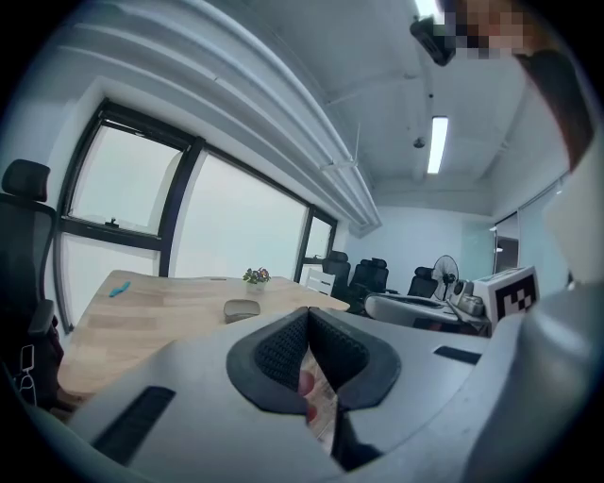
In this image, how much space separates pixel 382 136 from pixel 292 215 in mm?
2241

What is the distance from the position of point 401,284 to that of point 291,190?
3.069 metres

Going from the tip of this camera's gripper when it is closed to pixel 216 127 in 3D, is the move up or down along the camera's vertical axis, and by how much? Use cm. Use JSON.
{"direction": "up", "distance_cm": 85.9}

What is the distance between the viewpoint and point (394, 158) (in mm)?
2548

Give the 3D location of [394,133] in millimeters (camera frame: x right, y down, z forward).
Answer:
(1581, -1883, 1907)

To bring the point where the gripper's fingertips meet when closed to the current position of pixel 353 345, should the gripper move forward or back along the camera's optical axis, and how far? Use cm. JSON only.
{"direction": "back", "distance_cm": 5.1}

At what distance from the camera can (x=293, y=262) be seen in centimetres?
215.5

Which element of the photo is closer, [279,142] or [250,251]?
[279,142]

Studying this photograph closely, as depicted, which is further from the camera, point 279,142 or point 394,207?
point 394,207

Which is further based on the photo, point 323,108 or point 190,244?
point 323,108

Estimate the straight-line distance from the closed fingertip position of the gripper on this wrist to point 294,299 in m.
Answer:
0.897

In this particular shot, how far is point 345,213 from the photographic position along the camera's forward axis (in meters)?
2.623

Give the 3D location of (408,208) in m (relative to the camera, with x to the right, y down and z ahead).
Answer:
(2.536, -0.786, 2.980)

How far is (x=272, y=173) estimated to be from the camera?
4.603 ft

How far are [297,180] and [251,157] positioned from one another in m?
0.553

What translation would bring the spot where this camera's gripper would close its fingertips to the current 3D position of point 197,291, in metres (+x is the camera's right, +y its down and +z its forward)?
(-0.598, 0.230, 0.547)

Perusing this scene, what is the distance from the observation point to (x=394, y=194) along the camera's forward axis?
3.205m

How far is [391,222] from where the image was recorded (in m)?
3.171

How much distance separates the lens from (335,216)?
261.4 cm

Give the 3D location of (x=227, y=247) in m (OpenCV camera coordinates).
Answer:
(-0.773, 0.076, 1.341)

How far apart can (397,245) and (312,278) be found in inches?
96.05

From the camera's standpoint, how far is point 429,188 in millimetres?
2713

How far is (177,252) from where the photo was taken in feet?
3.192

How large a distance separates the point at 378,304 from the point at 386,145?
326.4 centimetres

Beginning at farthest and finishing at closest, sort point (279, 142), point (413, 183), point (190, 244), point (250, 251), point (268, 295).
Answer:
point (413, 183), point (250, 251), point (279, 142), point (190, 244), point (268, 295)

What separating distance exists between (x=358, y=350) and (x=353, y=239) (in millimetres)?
3346

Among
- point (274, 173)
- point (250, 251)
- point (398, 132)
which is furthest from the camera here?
point (398, 132)
